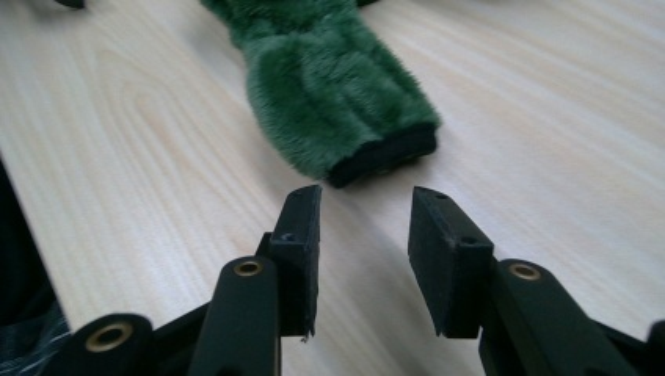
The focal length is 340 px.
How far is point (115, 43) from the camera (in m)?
0.20
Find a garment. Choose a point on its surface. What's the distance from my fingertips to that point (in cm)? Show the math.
Where the fingertips would meet: pixel (358, 214), depth ≈ 11.2 cm
Garment: pixel (337, 102), depth ≈ 13.8 cm
Forward = object depth - fingertip depth = 13.8 - 11.2 = 2.6 cm
Right of the fingertips ≈ -0.6 cm
Down from the fingertips ≈ -4.3 cm
Total distance = √(forward² + right² + down²) = √(2.6² + (-0.6)² + (-4.3)²) = 5.1 cm
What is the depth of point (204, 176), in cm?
15.2
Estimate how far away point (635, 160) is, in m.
0.12
